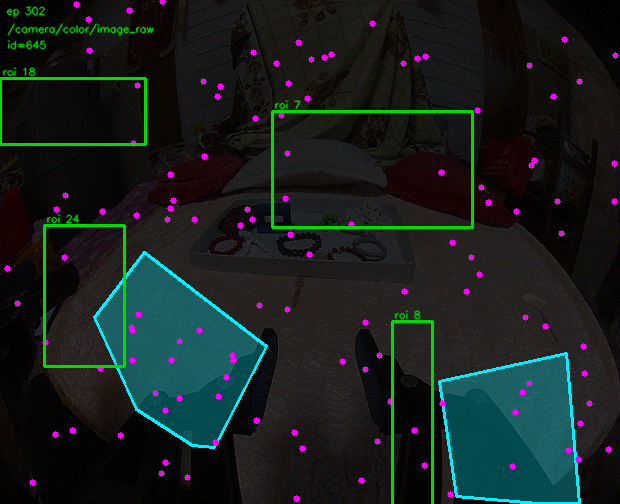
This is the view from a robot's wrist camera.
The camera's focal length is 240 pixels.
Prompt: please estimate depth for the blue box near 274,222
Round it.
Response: 17 in, roughly.

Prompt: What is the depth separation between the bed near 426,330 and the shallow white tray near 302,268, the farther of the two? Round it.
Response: About 3 in further away.

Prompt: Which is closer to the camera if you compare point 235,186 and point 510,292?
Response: Pretty sure it's point 510,292.

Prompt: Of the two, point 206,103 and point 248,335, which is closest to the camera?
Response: The closer one is point 248,335.

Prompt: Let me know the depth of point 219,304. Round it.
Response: Its depth is about 12 in.

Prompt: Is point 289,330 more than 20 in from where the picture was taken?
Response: No

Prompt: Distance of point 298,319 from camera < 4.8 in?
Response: No

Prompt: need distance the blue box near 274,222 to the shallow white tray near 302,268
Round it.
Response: Roughly 6 in in a straight line.

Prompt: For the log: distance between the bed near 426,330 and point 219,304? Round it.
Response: Straight line: 10 in.

